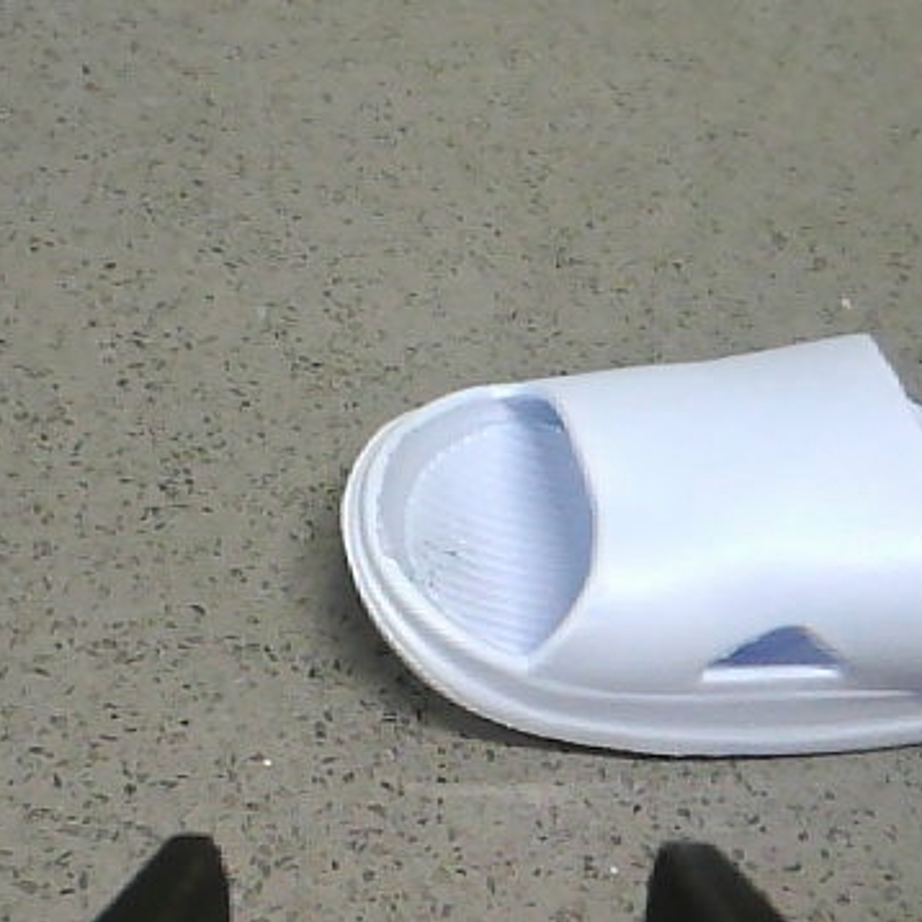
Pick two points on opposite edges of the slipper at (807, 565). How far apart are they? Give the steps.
Actual span ≈ 9.3 cm
Edges: (789, 348), (823, 751)
Apparent span = √((823 − 789)² + (751 − 348)²) = 404 px
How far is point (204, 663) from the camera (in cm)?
26.9
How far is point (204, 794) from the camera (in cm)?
25.1
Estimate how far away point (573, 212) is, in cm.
39.5
